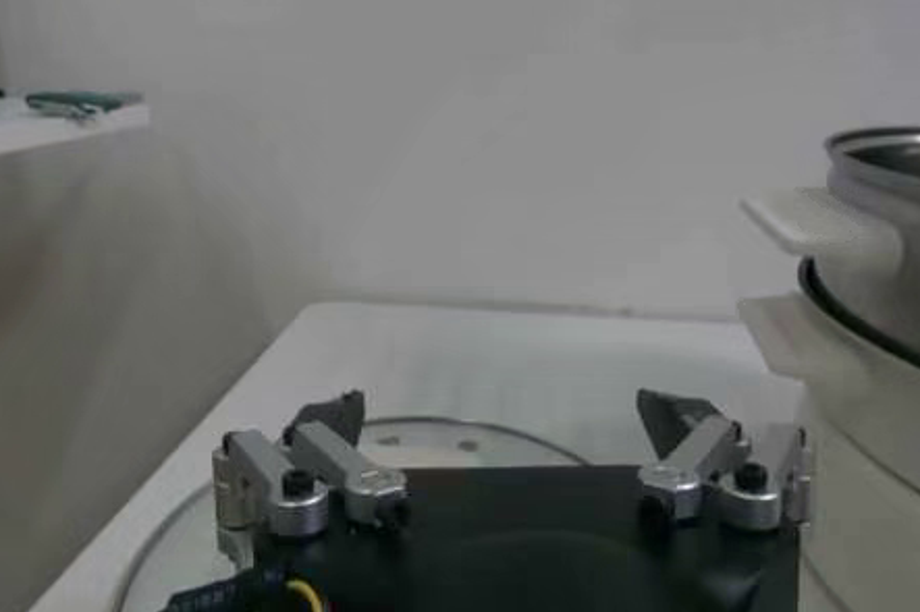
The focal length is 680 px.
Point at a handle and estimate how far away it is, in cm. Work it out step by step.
Pixel: (815, 225)
Endpoints: (743, 209), (902, 240)
Size in pixels = √((902 - 743)² + (240 - 209)²) = 162 px
Real size ≈ 7.3 cm
Depth = focal length · real size / size in pixels = 680 · 7.3 / 162 = 30.6 cm
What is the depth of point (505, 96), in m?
0.650
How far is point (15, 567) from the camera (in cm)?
91.7
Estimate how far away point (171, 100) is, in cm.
69.4
